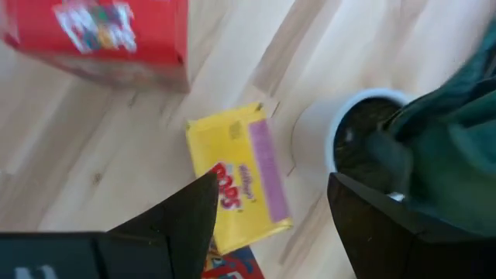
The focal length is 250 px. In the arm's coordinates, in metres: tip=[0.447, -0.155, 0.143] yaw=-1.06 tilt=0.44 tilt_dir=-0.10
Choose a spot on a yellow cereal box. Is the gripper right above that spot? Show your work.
Yellow cereal box: pixel (238, 135)
Going straight down, the gripper lands at: (224, 159)
Gap right in the image: about -0.006 m, after correcting for the viewing angle (in raw pixels, the point is right of the landing spot)
Gap up in the image: about 0.022 m
Image right, in the arm's axes = (cos(yaw), sin(yaw)) = (cos(-1.06), sin(-1.06)) = (0.489, -0.872)
Image up, in the arm's axes = (-sin(yaw), cos(yaw)) = (0.872, 0.489)
Move = gap right * image right + gap up * image up = -0.006 * (0.489, -0.872) + 0.022 * (0.872, 0.489) = (0.016, 0.016) m
Goal = tip + move = (0.447, -0.155) + (0.016, 0.016) = (0.463, -0.139) m
Length of the move = sqrt(0.016^2 + 0.016^2) = 0.023 m
Lined up (within 0.02 m)? 0.023 >= 0.02, so no
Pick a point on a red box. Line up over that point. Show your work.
Red box: pixel (114, 41)
Going straight down, the gripper lands at: (224, 159)
Gap right in the image: about -0.067 m
Gap up in the image: about 0.062 m
Image right, in the arm's axes = (cos(yaw), sin(yaw)) = (cos(-1.06), sin(-1.06)) = (0.489, -0.872)
Image up, in the arm's axes = (-sin(yaw), cos(yaw)) = (0.872, 0.489)
Move = gap right * image right + gap up * image up = -0.067 * (0.489, -0.872) + 0.062 * (0.872, 0.489) = (0.021, 0.089) m
Goal = tip + move = (0.447, -0.155) + (0.021, 0.089) = (0.468, -0.066) m
Length of the move = sqrt(0.021^2 + 0.089^2) = 0.091 m
Lined up before the move (within 0.02 m)? 0.091 >= 0.02, so no
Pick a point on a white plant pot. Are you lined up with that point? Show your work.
White plant pot: pixel (321, 118)
Going straight down, the gripper lands at: (224, 159)
Gap right in the image: about 0.073 m
Gap up in the image: about 0.037 m
Image right, in the arm's axes = (cos(yaw), sin(yaw)) = (cos(-1.06), sin(-1.06)) = (0.489, -0.872)
Image up, in the arm's axes = (-sin(yaw), cos(yaw)) = (0.872, 0.489)
Move = gap right * image right + gap up * image up = 0.073 * (0.489, -0.872) + 0.037 * (0.872, 0.489) = (0.068, -0.046) m
Goal = tip + move = (0.447, -0.155) + (0.068, -0.046) = (0.515, -0.201) m
Length of the move = sqrt(0.068^2 + (-0.046)^2) = 0.082 m
Lined up (within 0.02 m)? 0.082 >= 0.02, so no
